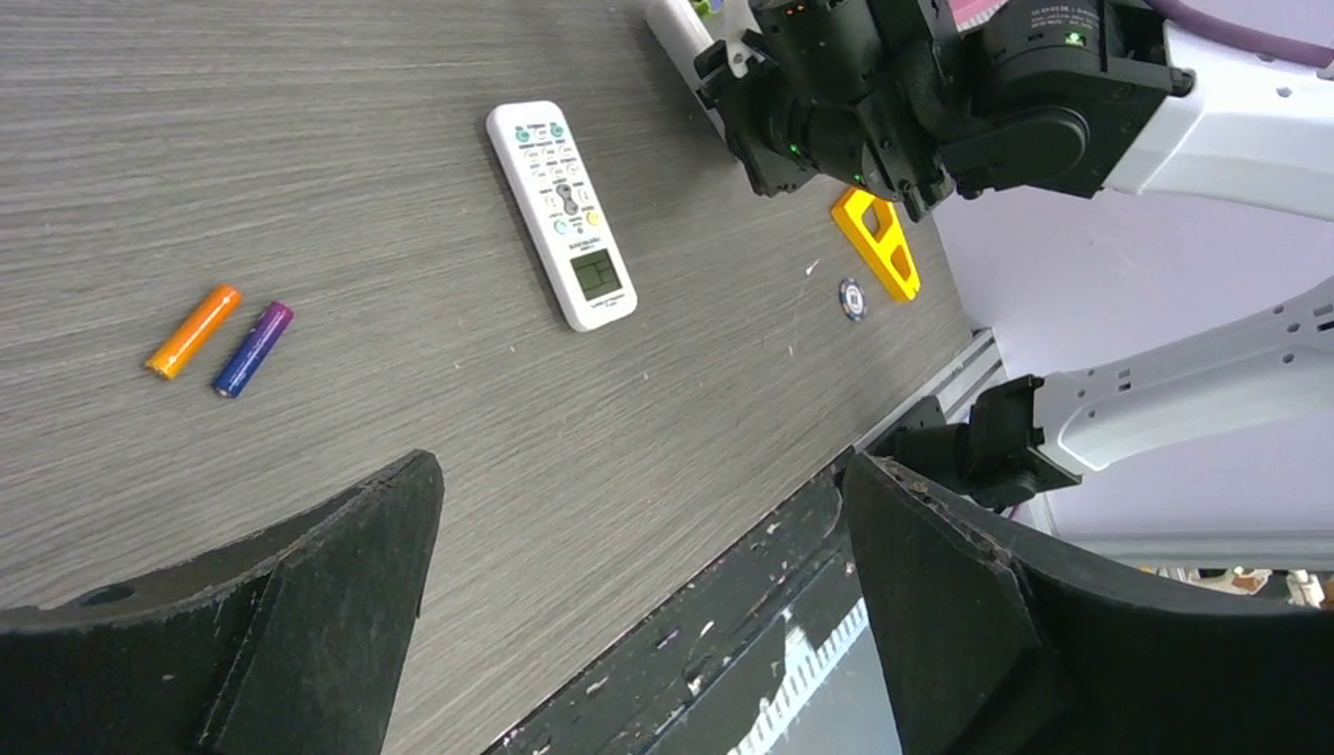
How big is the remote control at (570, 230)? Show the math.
Physical size ≈ 13.0 cm
Edge pixels: (518, 105), (608, 321)
Size in the image = √((608 - 518)² + (321 - 105)²) = 234 px
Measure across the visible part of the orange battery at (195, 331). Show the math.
Physical size ≈ 4.4 cm
Edge pixels: (156, 374), (235, 288)
Size in the image = √((235 - 156)² + (374 - 288)²) = 117 px
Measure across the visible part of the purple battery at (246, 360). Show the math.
Physical size ≈ 4.4 cm
Edge pixels: (221, 395), (285, 306)
Size in the image = √((285 - 221)² + (395 - 306)²) = 110 px
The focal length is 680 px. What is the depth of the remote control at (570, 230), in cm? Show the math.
Distance from the camera = focal length × physical size / size in the image = 680 × 13.0 / 234 = 37.8 cm
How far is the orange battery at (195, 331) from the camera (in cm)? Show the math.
Distance from the camera = focal length × physical size / size in the image = 680 × 4.4 / 117 = 25.6 cm
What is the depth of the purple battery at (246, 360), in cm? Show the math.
Distance from the camera = focal length × physical size / size in the image = 680 × 4.4 / 110 = 27.2 cm
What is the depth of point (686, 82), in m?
0.505
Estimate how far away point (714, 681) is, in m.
0.420
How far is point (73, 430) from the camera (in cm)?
24.0
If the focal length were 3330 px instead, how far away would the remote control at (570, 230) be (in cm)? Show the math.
Distance from the camera = focal length × physical size / size in the image = 3330 × 13.0 / 234 = 185.0 cm
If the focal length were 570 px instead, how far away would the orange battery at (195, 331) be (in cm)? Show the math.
Distance from the camera = focal length × physical size / size in the image = 570 × 4.4 / 117 = 21.4 cm
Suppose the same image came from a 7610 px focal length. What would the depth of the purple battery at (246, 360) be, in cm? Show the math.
Distance from the camera = focal length × physical size / size in the image = 7610 × 4.4 / 110 = 304.4 cm
